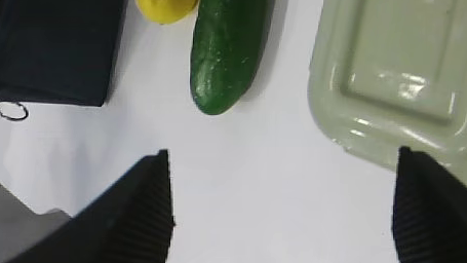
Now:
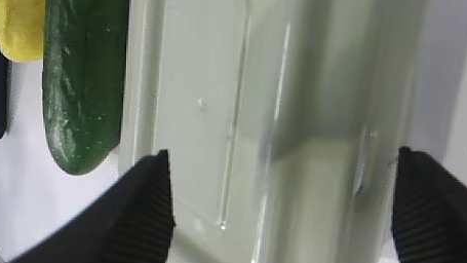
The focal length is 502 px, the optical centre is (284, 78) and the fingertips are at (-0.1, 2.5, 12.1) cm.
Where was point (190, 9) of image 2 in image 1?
out of view
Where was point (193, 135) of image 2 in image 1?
[410, 17]
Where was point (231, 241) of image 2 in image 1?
[445, 91]
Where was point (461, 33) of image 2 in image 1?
out of view
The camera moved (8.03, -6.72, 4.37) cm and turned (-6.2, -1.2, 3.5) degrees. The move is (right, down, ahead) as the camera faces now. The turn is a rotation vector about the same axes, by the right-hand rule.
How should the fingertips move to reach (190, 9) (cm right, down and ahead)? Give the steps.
Match in image 1: out of view, so can't triangulate
Estimated depth ≈ 15.2 cm
Right of the camera = (x - centre x) · depth / focal length = (190 - 284) · 15.2 / 502 = -2.8 cm
Down from the camera = (y - centre y) · depth / focal length = (9 - 78) · 15.2 / 502 = -2.1 cm
From the fingertips = (right, down, depth) - fingertips = (-2.8, -2.1, 15.2) - (-0.1, 2.5, 12.1) = (-2.7, -4.6, 3.1) cm
If I closed now, would that point be between the fingertips? no
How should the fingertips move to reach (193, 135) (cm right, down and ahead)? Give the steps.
Match in image 1: (410, 17)
Lens distortion: small
Corrected for the turn = (410, 17) rotated by (6.2, 1.2, -3.5) degrees = (418, -48)
Shift in x = 418 - 193 = 225 px
Pixels from centre = 418 - 284 = 134 px
Depth = (focal length · move right - pixels from centre · move ahead) / shift = (502 · 8.03 - 134 · 4.37) / 225 = (4031.06 - 585.58) / 225 = 3445.48 / 225 = 15.3 cm
Right of the camera = (x - centre x) · depth / focal length = (193 - 284) · 15.3 / 502 = -2.8 cm
Down from the camera = (y - centre y) · depth / focal length = (135 - 78) · 15.3 / 502 = 1.7 cm
From the fingertips = (right, down, depth) - fingertips = (-2.8, 1.7, 15.3) - (-0.1, 2.5, 12.1) = (-2.7, -0.8, 3.2) cm
If I closed now, would that point be between the fingertips? no
